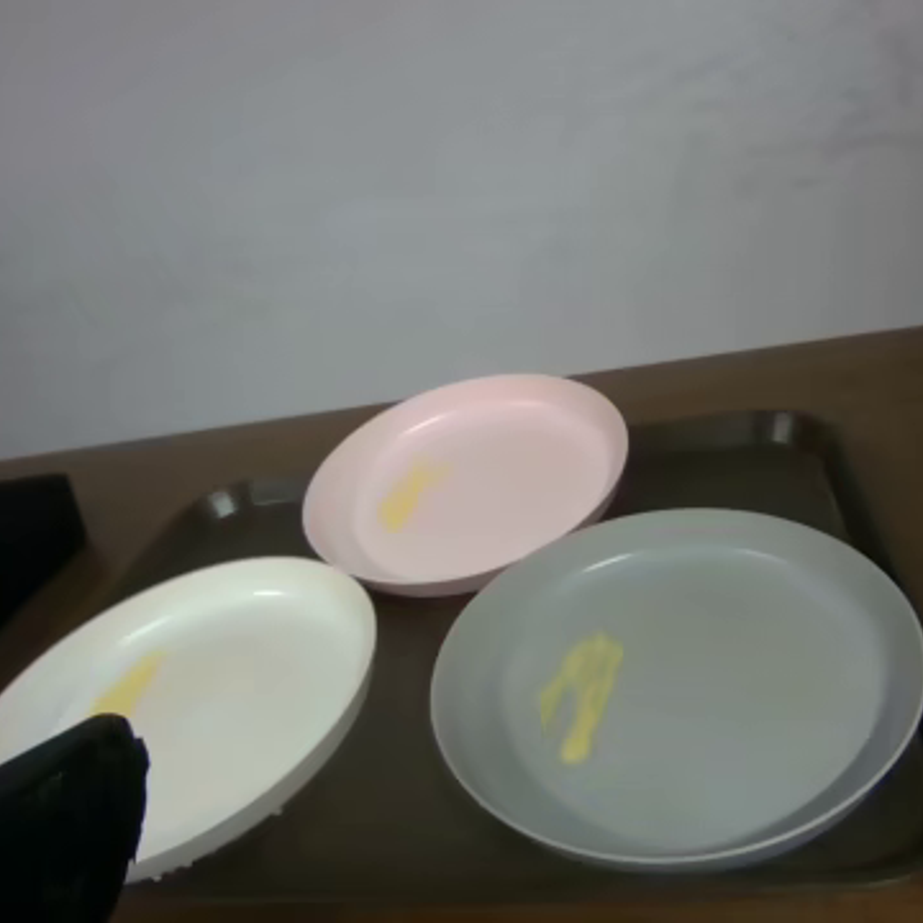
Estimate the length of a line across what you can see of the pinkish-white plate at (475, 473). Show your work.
Real size ≈ 18.6 cm
Edge pixels: (327, 561), (605, 397)
Size in pixels = √((605 − 327)² + (561 − 397)²) = 323 px
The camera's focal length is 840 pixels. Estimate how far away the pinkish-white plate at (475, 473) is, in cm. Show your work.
Distance = focal length × real size / size in pixels = 840 × 18.6 / 323 = 48.4 cm
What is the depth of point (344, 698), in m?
0.359
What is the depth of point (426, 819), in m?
0.302
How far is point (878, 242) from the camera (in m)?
0.564
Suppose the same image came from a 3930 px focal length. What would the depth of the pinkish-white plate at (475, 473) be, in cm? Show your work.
Distance = focal length × real size / size in pixels = 3930 × 18.6 / 323 = 226.3 cm
